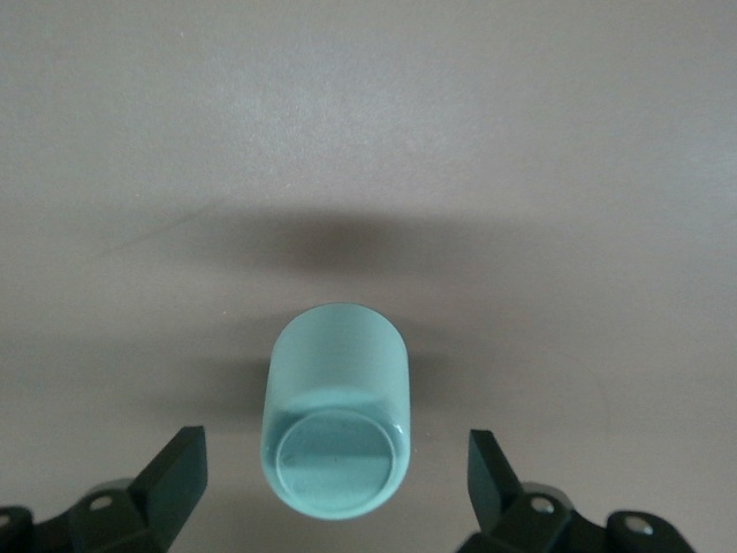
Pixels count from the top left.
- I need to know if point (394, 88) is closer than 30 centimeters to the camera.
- Yes.
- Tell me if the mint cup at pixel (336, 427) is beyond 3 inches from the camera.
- Yes.
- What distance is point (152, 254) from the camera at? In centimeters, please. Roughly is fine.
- About 22 centimeters.
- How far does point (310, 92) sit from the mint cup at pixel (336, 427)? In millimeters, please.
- About 152 millimeters.
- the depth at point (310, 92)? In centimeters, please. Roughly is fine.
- About 21 centimeters.
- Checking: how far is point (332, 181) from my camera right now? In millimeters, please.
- About 221 millimeters.
